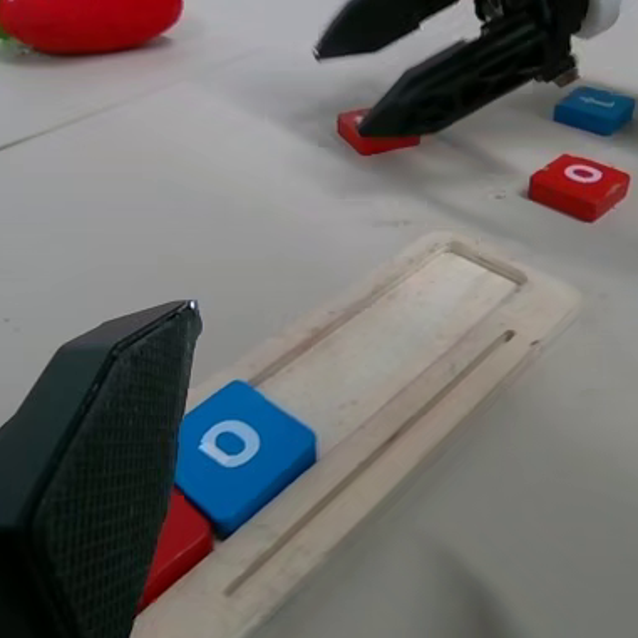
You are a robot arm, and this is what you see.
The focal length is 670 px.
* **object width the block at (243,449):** 0.029 metres.
